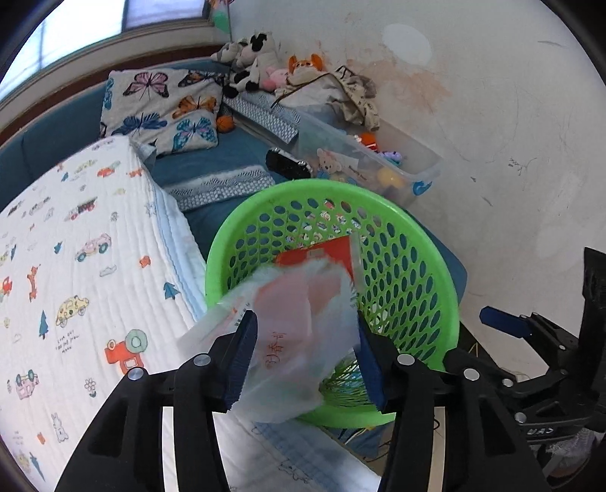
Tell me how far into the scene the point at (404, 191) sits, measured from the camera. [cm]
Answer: Approximately 56.4 centimeters.
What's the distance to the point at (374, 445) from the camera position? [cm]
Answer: That's 38.3 centimeters.
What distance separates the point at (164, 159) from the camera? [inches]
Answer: Its depth is about 29.9 inches.
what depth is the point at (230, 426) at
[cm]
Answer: That's 12.3 centimeters.
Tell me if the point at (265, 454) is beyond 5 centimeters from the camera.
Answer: Yes.
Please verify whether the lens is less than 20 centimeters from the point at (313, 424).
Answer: Yes.
